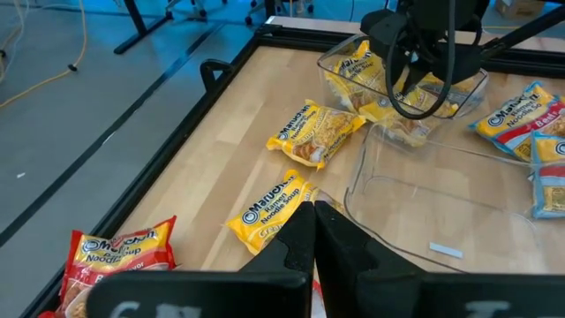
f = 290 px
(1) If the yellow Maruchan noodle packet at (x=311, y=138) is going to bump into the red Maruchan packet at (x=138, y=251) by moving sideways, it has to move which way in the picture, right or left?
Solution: Left.
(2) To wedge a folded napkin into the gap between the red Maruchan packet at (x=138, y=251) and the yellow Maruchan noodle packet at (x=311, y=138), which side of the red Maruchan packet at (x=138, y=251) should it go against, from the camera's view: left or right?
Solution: Right.
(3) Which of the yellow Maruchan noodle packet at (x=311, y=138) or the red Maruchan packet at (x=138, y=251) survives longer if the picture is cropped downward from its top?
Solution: The red Maruchan packet.
